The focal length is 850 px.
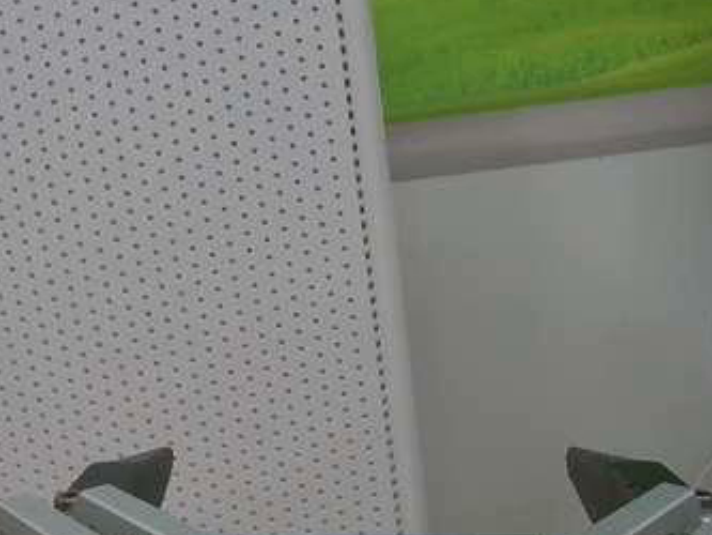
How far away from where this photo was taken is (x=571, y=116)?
123.7cm

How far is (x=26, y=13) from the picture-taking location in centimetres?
71.4

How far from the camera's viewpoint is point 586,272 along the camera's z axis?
4.221 feet

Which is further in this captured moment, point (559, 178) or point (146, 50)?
point (559, 178)

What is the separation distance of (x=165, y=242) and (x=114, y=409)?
171 millimetres

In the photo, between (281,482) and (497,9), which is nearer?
(281,482)

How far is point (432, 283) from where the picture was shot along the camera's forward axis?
1.294 metres

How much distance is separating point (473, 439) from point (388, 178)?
0.711 metres

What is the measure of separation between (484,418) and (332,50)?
78.7cm

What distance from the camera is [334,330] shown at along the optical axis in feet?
2.528

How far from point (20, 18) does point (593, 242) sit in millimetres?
874

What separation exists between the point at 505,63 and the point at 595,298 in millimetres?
380

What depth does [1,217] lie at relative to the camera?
75.3cm

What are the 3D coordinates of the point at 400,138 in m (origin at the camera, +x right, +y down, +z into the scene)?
(0.065, -0.189, 1.235)

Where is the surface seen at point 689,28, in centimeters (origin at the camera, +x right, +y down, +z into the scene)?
(47.3, -33.9, 120.7)

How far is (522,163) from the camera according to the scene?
1.253 m

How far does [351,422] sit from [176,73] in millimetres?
353

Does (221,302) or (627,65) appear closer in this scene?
(221,302)

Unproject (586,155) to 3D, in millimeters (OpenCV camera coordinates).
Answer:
(339, -165, 1248)

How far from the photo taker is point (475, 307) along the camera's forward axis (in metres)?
1.302

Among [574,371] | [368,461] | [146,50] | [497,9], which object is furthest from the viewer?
[574,371]

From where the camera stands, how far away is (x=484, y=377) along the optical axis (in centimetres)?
132.6

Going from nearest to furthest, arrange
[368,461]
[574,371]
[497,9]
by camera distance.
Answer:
1. [368,461]
2. [497,9]
3. [574,371]
